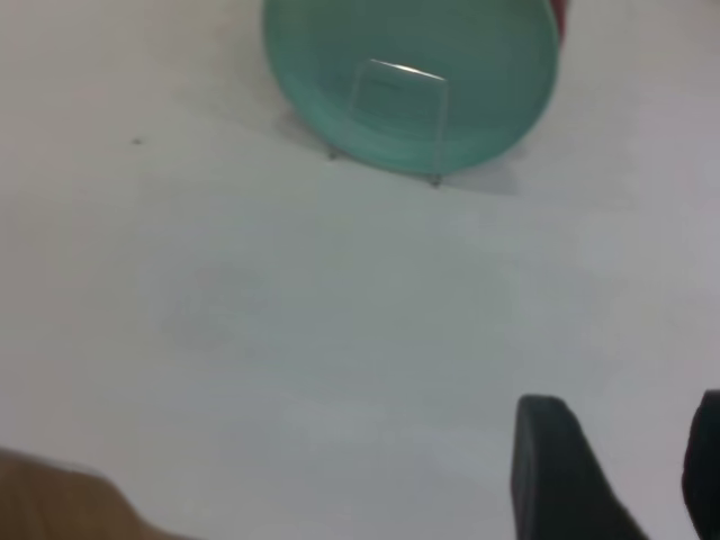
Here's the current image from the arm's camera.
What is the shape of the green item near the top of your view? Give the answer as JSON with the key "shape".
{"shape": "rounded"}
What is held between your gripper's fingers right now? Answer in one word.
Nothing
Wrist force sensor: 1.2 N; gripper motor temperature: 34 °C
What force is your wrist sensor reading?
It reads 1.2 N.
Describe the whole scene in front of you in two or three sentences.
A green, plate-like item with a thin wire stand in front of it is at the top of a pale, mostly bare surface. Part of a brown object shows in the bottom left corner, and a bit of something red is at the top edge. My dark gripper fingers are at the bottom right.
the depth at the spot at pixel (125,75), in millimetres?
573 mm
